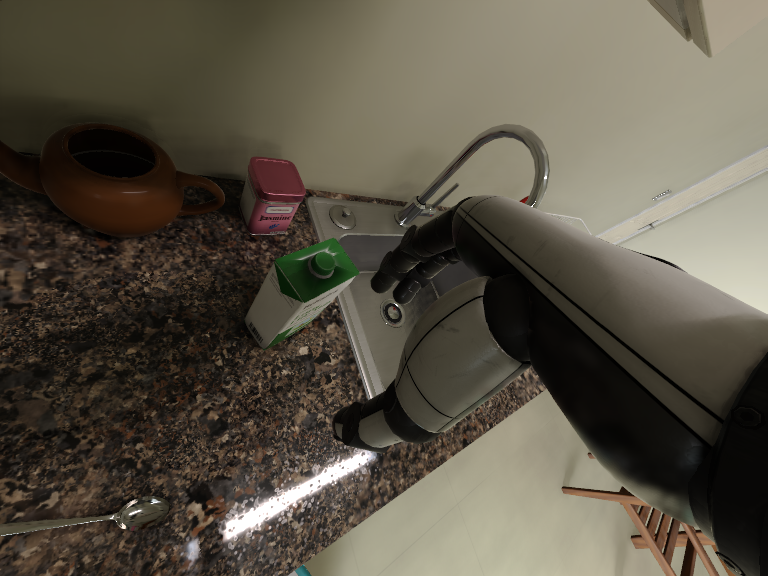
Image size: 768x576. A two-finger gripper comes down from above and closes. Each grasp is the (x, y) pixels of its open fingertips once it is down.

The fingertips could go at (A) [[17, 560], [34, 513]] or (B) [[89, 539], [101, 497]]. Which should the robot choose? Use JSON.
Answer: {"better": "B", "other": "slips"}

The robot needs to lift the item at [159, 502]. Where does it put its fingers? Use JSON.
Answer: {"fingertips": [[94, 534], [105, 501]]}

